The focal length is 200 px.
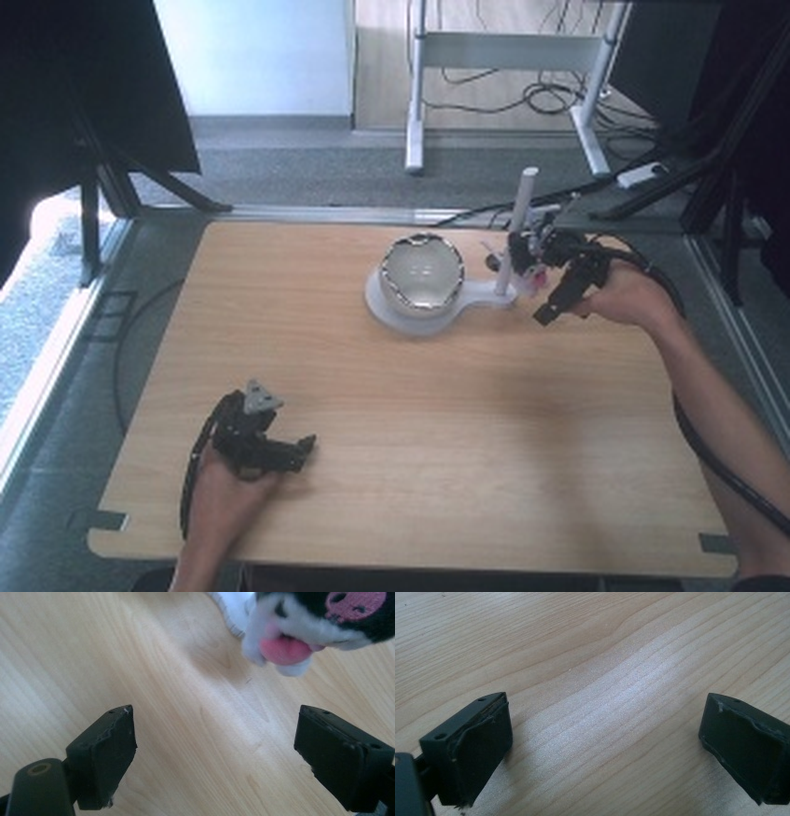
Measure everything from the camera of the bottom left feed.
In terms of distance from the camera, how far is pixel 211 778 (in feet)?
0.72

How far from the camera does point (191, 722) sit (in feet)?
0.70

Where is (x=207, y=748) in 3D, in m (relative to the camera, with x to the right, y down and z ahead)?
(0.011, 0.048, 0.216)

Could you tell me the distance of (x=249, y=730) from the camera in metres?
0.22

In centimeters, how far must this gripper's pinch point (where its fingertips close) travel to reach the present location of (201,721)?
10.3

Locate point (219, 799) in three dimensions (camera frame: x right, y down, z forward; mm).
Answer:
(24, 104, 220)

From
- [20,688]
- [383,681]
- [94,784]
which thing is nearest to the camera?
[94,784]

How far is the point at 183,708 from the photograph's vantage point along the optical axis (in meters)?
0.21

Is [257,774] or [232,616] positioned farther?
[257,774]

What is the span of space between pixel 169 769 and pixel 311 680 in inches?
7.24

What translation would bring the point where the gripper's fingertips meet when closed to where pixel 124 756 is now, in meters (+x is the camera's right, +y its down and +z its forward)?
(-0.039, 0.016, -0.027)

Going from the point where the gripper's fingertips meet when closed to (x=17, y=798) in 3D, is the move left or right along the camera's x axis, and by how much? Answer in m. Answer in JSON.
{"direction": "left", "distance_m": 0.054}

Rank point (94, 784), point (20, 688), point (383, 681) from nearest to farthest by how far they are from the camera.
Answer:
1. point (94, 784)
2. point (20, 688)
3. point (383, 681)

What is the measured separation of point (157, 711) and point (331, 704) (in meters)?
0.19

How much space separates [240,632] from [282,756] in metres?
0.14

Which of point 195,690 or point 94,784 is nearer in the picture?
point 94,784

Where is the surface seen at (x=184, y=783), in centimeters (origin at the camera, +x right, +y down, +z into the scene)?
(-1.3, 8.4, 21.6)

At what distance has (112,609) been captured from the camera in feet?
0.66

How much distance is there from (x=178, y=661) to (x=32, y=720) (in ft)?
0.51

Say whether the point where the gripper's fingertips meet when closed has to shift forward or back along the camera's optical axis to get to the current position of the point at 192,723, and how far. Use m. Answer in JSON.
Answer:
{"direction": "forward", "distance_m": 0.102}

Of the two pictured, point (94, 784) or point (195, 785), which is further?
point (195, 785)

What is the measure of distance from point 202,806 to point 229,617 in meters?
0.20

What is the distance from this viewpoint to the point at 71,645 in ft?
0.66

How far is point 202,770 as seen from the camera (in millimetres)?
217

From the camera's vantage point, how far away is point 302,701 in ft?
0.73

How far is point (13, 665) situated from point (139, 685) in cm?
12.2

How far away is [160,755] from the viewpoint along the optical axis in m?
0.21
